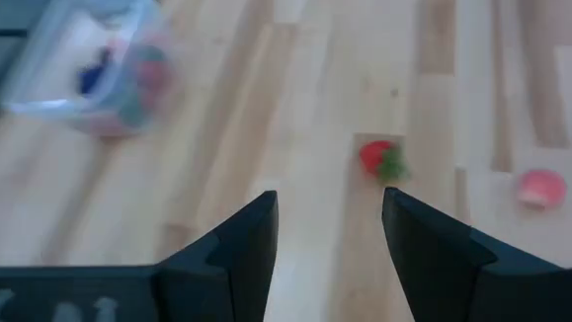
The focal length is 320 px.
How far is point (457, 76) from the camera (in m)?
0.314
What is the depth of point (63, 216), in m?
0.340
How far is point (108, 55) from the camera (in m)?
0.381
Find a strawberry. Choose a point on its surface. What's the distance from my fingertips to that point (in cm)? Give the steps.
Where the fingertips would meet: at (328, 203), depth ≈ 11.0 cm
Strawberry: at (379, 153), depth ≈ 26.8 cm
Ahead = object depth − fingertip depth = 26.8 − 11.0 = 15.8 cm
Right of the fingertips ≈ 5.8 cm
Down from the fingertips ≈ -1.4 cm
Distance = √(ahead² + right² + down²) = √(15.8² + 5.8² + (-1.4)²) = 16.9 cm
